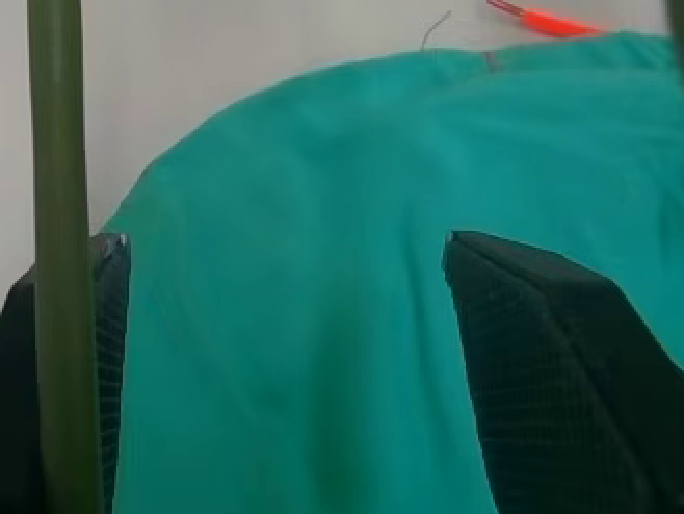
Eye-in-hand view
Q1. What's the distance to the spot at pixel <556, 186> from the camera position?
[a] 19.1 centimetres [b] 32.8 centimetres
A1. a

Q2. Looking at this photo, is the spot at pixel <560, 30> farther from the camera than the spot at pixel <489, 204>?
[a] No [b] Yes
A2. b

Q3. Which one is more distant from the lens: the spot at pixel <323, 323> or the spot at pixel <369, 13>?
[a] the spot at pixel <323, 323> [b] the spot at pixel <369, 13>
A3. b

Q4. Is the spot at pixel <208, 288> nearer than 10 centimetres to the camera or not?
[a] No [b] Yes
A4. a

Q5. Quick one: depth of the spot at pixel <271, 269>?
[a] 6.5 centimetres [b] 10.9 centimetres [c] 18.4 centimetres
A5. c

